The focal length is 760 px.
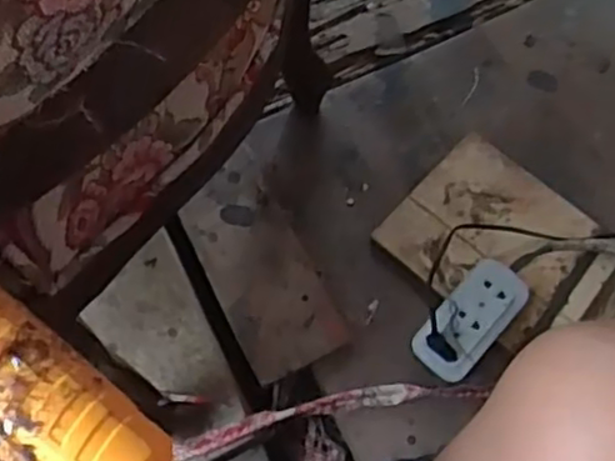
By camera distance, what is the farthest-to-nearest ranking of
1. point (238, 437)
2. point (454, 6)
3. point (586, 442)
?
point (454, 6) → point (238, 437) → point (586, 442)

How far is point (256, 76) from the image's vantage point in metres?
0.452

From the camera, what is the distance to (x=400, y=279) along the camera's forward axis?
2.515 feet

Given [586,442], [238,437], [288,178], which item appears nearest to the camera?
[586,442]

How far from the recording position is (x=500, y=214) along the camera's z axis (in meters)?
0.789

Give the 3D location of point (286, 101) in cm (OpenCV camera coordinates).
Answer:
(-2.2, -14.5, 85.7)

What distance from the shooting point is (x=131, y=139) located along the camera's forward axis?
38.0 cm

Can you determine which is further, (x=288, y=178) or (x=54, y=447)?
(x=288, y=178)

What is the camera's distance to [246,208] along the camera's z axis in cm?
79.3

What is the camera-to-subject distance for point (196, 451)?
0.699m

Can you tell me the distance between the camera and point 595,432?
0.292 metres

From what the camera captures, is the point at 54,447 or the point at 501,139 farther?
the point at 501,139

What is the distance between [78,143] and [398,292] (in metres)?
0.494

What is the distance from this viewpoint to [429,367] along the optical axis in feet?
2.364

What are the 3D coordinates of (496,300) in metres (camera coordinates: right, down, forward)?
(0.182, 0.067, 0.722)

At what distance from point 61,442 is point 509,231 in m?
0.649

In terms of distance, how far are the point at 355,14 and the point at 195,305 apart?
1.352 ft

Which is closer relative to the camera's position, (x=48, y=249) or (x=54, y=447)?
(x=54, y=447)

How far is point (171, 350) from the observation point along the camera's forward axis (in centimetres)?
74.4

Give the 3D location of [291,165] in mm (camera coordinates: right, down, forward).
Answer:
(-16, -71, 833)

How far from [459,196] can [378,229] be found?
0.094 m

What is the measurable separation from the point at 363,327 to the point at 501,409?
0.428 meters
